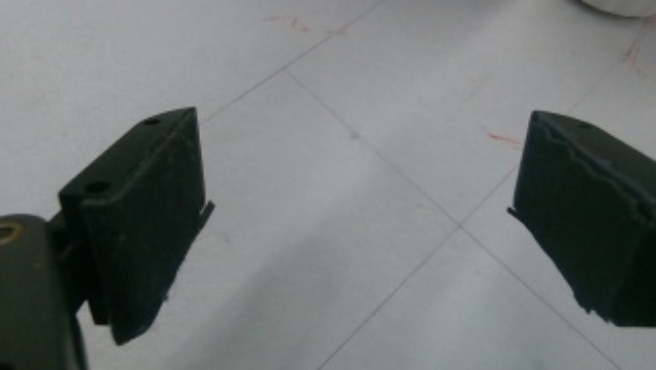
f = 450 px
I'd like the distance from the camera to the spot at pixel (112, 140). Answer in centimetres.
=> ~16.3 centimetres
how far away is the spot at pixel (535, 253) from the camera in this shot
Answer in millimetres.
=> ~149 millimetres
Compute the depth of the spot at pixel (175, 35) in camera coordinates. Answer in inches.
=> ~7.4 inches
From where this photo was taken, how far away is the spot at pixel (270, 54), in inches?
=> ~7.3 inches
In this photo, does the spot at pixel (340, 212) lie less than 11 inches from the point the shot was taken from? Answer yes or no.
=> yes
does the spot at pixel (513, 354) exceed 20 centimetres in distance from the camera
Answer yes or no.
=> no
